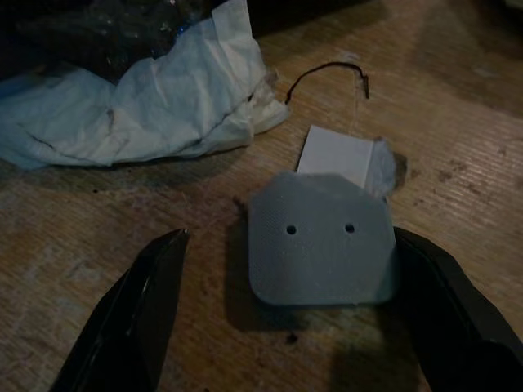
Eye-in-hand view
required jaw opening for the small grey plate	42 mm
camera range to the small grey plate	96 mm
